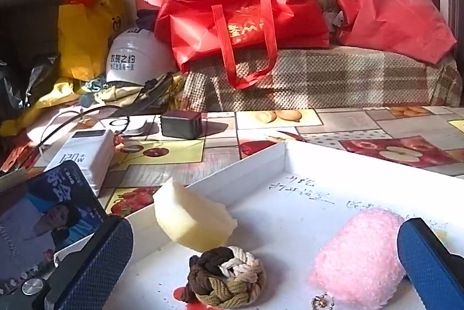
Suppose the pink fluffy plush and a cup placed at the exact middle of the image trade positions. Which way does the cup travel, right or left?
Right
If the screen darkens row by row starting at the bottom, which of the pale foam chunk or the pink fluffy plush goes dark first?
The pink fluffy plush
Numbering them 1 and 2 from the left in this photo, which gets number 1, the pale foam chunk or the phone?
The phone
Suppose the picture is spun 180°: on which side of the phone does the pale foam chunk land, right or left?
Left
